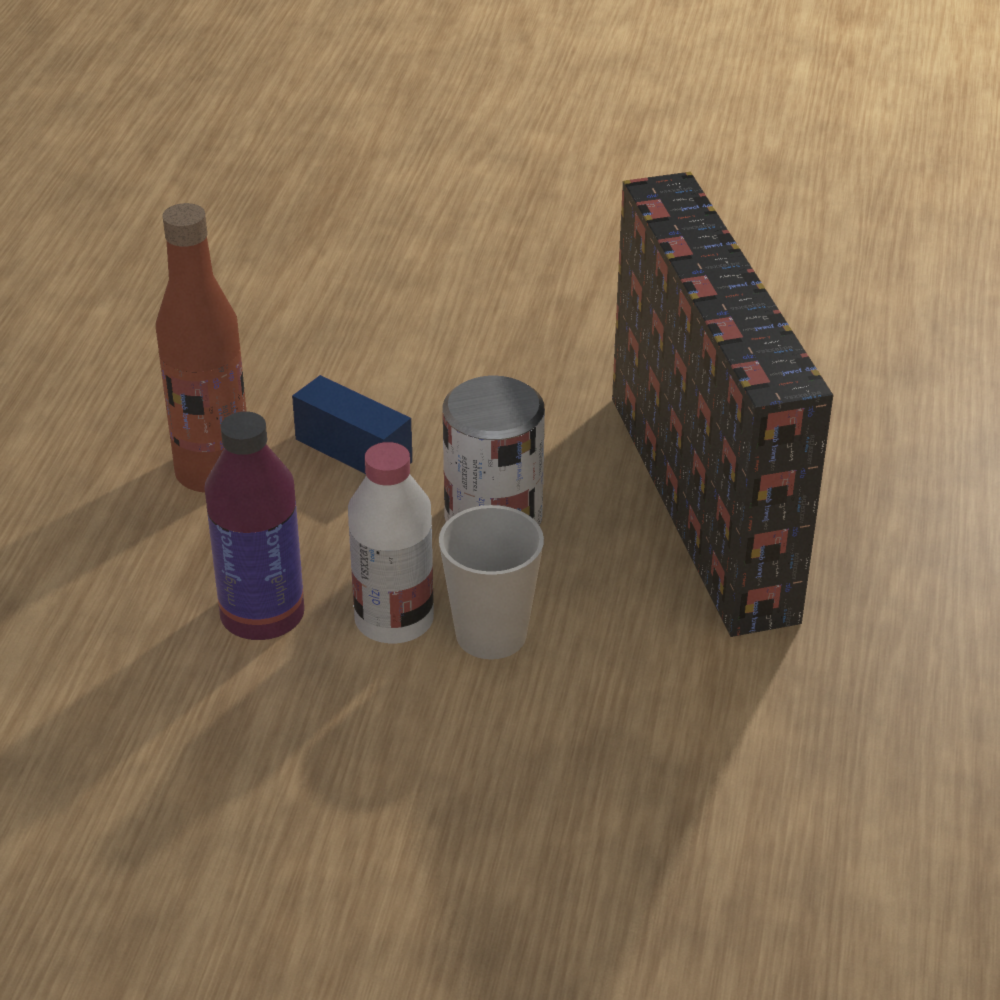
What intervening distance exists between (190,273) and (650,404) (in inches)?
14.13

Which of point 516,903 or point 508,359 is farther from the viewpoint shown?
point 508,359

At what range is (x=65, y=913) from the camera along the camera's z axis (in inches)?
48.56

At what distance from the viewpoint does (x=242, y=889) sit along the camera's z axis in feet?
4.094

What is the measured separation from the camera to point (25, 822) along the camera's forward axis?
4.228 ft

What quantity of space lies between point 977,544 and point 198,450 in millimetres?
588

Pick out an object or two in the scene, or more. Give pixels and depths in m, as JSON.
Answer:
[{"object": "block", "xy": [346, 422], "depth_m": 1.538}]

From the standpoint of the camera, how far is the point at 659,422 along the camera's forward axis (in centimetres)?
150.7

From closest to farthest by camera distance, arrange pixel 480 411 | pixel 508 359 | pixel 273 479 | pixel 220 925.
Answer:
pixel 220 925 < pixel 273 479 < pixel 480 411 < pixel 508 359

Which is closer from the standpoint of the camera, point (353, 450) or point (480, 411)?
point (480, 411)

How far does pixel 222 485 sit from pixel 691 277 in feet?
1.166

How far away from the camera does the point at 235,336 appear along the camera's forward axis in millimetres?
1473

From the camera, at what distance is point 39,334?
1699mm

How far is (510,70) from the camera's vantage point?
2.054 meters

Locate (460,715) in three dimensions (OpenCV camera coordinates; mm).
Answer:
(-27, 146, 1362)

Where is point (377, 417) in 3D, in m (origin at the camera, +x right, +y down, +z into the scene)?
(-0.094, -0.063, 1.541)

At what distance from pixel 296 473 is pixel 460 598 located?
24.8 cm

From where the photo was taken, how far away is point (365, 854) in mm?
1270
